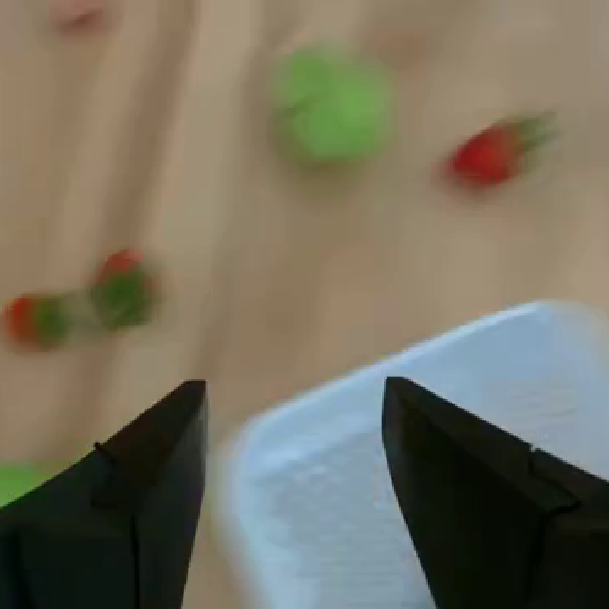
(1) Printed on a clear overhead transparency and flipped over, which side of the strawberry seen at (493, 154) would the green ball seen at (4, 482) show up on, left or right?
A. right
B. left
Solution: A.
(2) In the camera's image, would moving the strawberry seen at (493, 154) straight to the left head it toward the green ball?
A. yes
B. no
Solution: A.
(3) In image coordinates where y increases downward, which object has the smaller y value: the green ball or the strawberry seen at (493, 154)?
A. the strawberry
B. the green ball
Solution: A.
